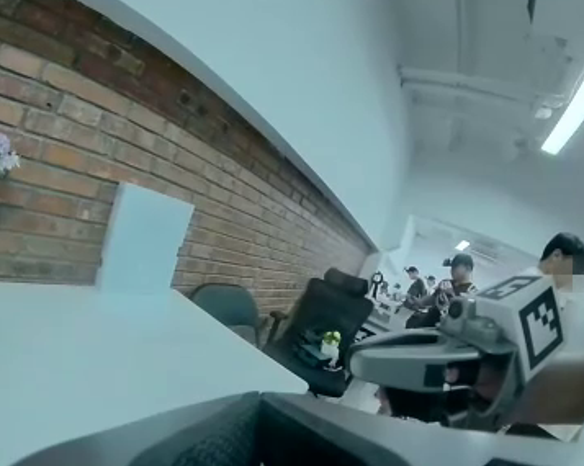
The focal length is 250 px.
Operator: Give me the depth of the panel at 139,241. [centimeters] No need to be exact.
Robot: 64 centimeters
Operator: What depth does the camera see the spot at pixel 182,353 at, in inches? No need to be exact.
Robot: 19 inches
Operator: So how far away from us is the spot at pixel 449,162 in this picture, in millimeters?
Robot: 3485 millimeters
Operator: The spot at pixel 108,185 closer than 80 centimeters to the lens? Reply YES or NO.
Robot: YES
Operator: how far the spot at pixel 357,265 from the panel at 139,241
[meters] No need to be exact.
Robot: 3.02 meters
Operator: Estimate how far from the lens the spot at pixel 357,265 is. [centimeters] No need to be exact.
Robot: 332 centimeters
